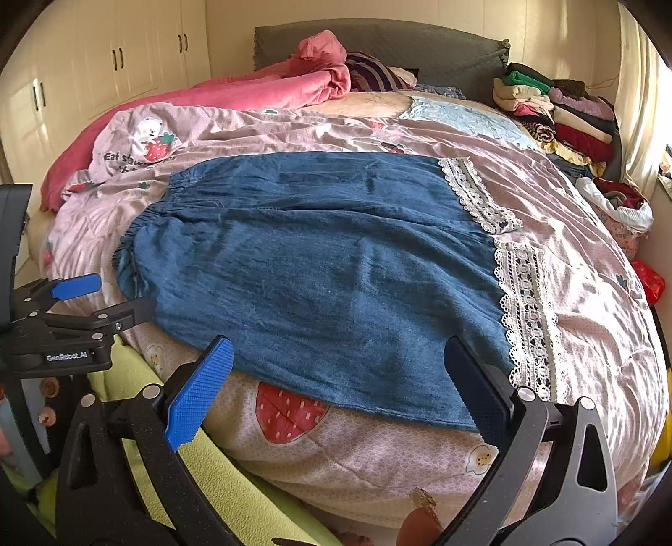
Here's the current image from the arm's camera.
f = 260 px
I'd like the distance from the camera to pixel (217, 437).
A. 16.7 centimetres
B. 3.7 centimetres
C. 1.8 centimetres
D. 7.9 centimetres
A
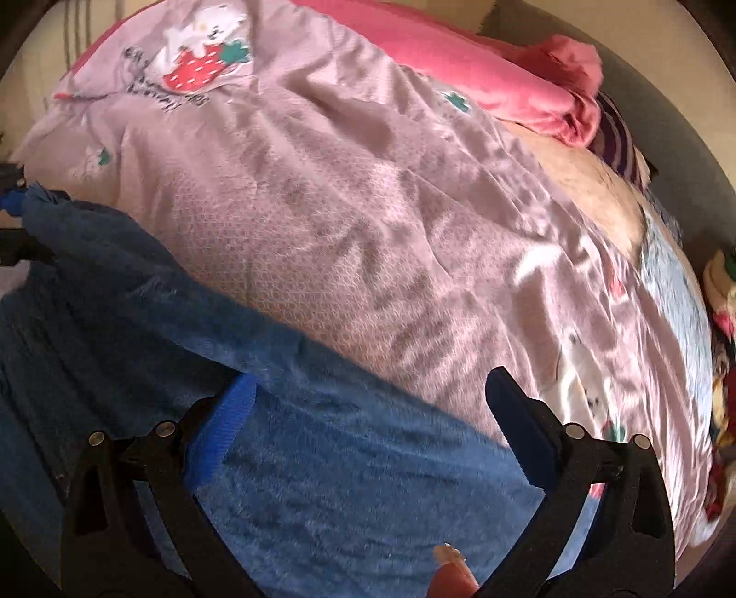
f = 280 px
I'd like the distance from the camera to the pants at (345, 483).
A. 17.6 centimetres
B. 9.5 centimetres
B
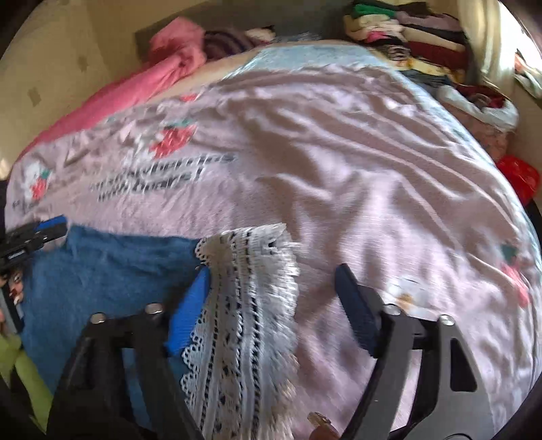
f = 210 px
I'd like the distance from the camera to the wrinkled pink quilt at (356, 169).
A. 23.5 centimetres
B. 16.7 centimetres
B
